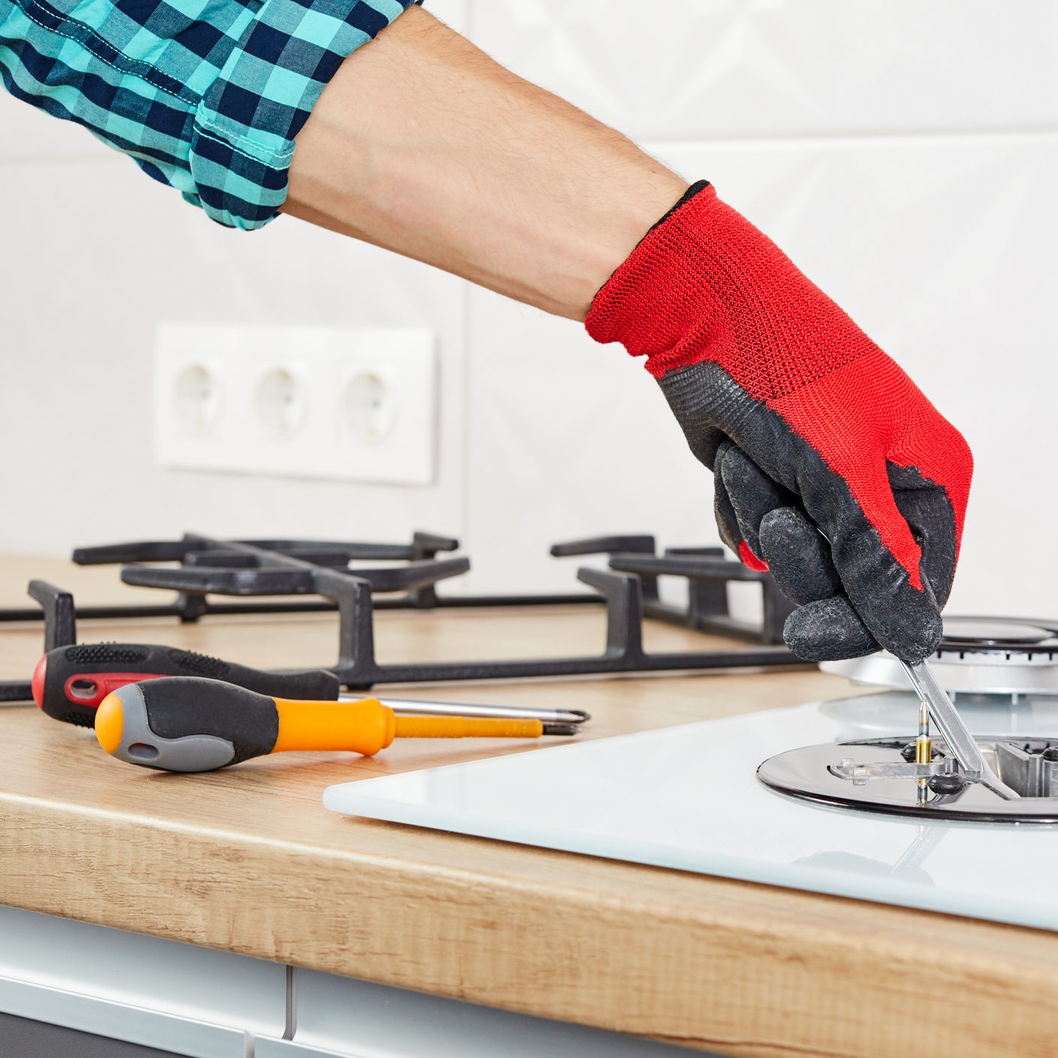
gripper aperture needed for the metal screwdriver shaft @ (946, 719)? about 0.3 inches
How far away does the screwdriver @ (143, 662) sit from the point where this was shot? about 36.6 inches
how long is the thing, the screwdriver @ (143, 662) about 8.5 inches
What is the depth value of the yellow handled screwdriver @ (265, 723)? about 33.9 inches
